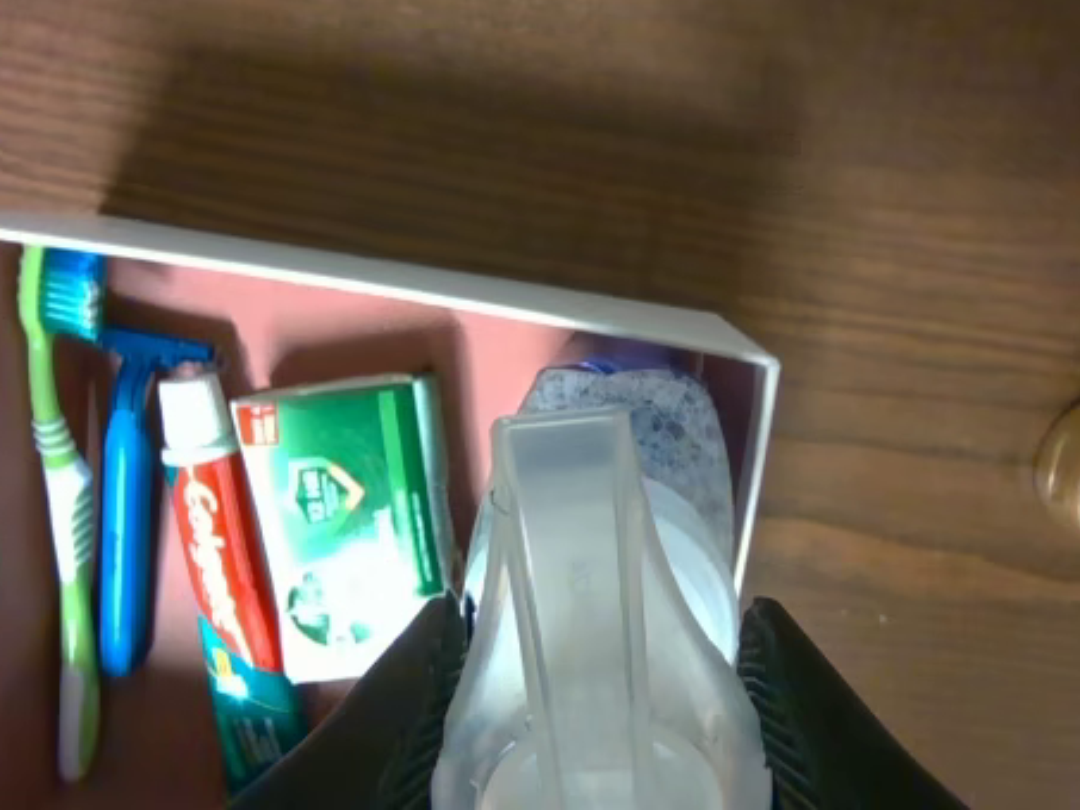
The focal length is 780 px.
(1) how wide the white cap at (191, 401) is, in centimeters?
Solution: 1.8 cm.
